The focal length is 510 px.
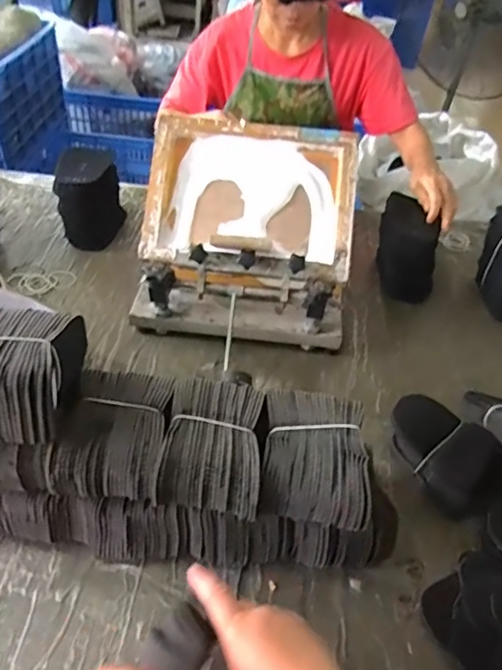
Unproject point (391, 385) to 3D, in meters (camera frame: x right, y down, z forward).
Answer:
(0.232, 0.084, 0.842)

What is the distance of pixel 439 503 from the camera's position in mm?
682

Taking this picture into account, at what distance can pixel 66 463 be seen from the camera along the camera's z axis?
52.4 centimetres

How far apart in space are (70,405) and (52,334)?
0.283 feet

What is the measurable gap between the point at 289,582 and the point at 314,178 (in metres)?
0.631

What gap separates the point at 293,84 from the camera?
109.0 centimetres

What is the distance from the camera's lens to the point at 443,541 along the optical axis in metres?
0.653

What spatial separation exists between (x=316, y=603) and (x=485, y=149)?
120.9 centimetres

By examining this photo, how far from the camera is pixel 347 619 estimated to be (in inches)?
23.31

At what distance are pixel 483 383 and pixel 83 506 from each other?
64.3 centimetres

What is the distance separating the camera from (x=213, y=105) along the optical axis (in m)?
1.136

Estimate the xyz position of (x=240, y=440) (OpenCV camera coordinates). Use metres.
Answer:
(-0.012, 0.114, 0.554)

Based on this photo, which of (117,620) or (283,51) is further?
(283,51)

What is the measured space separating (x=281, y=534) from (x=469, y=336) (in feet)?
1.807

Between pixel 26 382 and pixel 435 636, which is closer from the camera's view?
pixel 26 382

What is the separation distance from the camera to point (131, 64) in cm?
236.0

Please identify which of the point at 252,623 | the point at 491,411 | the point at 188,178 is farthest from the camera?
the point at 188,178

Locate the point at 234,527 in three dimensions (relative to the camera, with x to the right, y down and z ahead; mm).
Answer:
(-19, 218, 577)

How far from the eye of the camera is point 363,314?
3.172 ft

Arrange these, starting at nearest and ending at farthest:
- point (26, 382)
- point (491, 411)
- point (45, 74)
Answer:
point (26, 382) → point (491, 411) → point (45, 74)

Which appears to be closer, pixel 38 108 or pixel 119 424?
pixel 119 424

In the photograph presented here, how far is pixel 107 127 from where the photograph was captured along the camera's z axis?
7.397 ft

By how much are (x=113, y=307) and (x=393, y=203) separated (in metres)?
0.555
